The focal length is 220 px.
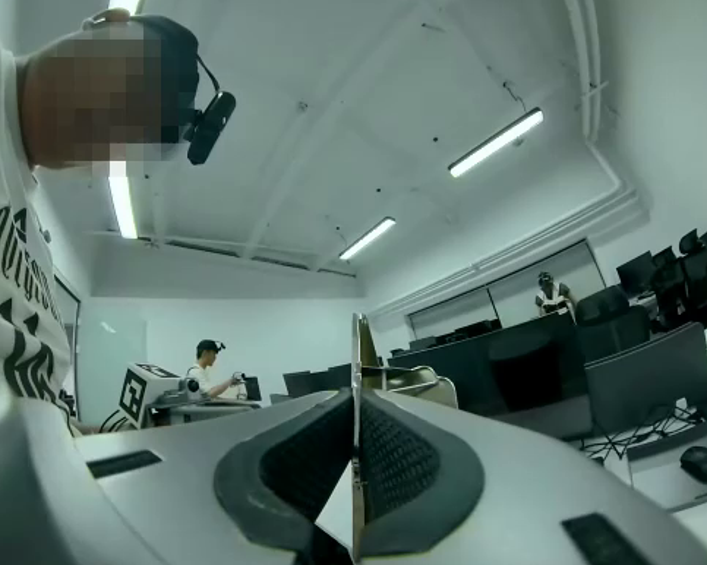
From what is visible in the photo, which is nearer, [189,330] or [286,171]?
[286,171]

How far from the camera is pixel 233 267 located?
376.2 cm

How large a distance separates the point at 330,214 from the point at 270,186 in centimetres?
113.7

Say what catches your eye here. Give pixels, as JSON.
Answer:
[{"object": "plate", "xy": [359, 387]}]

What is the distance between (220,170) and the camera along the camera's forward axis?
2.279 m

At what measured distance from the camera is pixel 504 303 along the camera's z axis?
3356 millimetres

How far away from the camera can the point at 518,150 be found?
2617 mm

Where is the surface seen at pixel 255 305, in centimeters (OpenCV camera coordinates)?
(-173.8, 40.5, 371.7)

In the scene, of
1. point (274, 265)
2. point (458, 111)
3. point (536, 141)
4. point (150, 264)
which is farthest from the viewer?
point (274, 265)

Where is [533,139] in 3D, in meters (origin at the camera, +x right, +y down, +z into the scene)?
(2.715, -2.151, 2.415)

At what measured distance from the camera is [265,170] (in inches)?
97.38

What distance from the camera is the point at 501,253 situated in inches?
112.99

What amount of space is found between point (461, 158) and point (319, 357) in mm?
3833

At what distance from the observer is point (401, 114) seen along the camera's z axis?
207.9 centimetres

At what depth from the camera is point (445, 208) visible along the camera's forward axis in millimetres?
3708

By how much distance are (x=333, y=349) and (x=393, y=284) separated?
1.851m

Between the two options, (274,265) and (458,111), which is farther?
(274,265)

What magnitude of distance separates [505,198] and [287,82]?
3.456m
